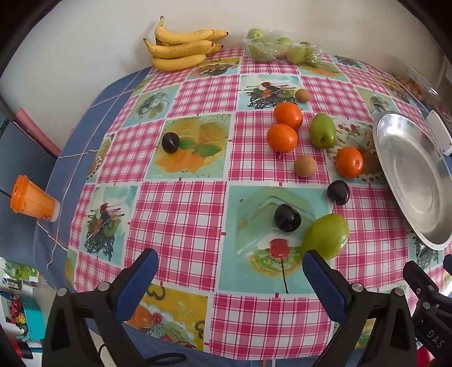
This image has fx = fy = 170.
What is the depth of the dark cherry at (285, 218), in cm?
16.3
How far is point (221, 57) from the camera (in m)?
0.35
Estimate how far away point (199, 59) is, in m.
0.33
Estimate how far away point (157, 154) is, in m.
0.24
